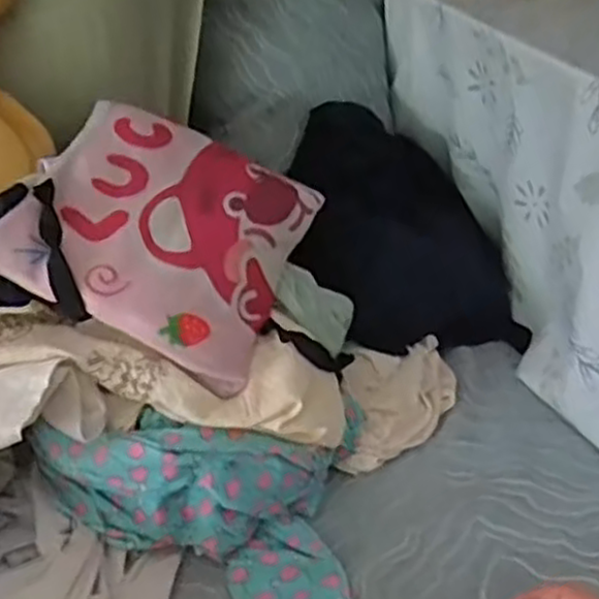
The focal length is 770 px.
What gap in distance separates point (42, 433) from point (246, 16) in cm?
56.6

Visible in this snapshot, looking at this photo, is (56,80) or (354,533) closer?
(354,533)

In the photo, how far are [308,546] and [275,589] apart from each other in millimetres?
49

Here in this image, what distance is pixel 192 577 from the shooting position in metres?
0.637

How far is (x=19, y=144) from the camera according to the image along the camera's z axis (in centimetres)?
72.4

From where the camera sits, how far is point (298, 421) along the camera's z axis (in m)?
0.684

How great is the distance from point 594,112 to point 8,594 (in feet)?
2.060

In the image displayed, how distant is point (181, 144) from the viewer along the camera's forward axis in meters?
0.757

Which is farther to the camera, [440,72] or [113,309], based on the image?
[440,72]

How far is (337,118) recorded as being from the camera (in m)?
0.930

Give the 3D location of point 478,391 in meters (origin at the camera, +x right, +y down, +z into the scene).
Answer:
(0.195, 0.101, 0.833)

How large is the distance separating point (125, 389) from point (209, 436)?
77 mm

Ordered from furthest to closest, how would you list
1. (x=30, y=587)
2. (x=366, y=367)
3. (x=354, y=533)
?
(x=366, y=367) → (x=354, y=533) → (x=30, y=587)

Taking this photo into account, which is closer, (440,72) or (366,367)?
(366,367)

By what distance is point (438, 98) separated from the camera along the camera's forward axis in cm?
93.8

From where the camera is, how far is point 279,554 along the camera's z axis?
0.650m

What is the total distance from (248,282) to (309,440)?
14.9 centimetres

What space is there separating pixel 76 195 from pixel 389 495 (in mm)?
391

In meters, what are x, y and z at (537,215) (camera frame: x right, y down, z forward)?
(0.257, -0.090, 0.829)

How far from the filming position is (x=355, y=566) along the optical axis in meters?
0.649

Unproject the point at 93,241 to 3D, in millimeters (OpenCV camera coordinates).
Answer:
(-171, -48, 652)

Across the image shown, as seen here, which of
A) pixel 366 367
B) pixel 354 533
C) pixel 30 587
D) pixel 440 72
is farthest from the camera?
pixel 440 72

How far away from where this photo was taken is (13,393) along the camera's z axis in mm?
589
